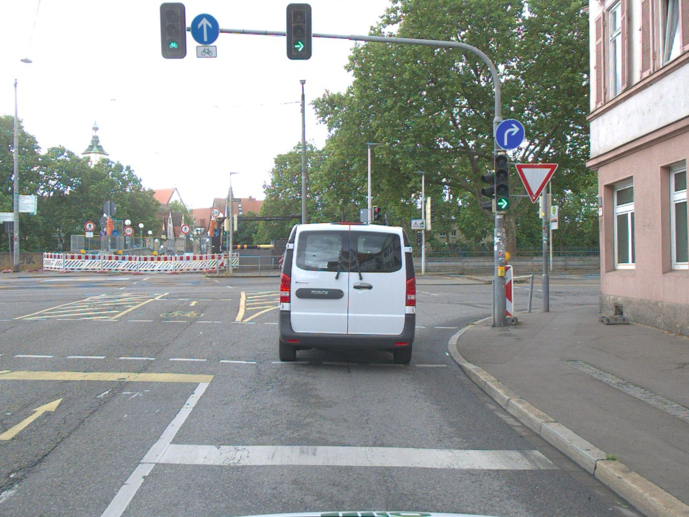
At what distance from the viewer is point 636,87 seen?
13.5 metres

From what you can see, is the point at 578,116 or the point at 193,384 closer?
the point at 193,384

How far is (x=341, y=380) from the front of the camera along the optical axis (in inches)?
329

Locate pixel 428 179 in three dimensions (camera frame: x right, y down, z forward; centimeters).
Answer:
(556, -499, 4591)

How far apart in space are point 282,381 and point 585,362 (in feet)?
13.9

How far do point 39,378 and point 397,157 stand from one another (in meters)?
31.4

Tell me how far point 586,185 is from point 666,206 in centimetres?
4161

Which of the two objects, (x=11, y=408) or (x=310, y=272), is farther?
(x=310, y=272)

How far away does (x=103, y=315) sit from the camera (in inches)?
592

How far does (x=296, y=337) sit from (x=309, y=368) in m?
0.55

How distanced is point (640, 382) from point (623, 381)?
178 mm

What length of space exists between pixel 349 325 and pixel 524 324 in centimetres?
662

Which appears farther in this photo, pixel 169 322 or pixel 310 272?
pixel 169 322

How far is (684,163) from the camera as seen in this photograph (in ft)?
40.2

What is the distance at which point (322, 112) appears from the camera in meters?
41.2

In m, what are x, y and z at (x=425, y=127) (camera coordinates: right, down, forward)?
(4.44, -6.86, 38.34)

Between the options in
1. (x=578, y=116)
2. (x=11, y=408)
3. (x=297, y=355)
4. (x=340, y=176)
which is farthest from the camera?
(x=340, y=176)

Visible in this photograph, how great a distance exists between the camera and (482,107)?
40.3 m

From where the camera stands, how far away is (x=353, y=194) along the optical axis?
44064 mm

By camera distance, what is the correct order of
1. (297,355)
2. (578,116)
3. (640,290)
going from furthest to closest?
(578,116), (640,290), (297,355)

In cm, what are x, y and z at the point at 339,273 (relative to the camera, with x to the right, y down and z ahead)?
(-6, 18, 875)

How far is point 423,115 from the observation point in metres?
44.7

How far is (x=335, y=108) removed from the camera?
42234mm
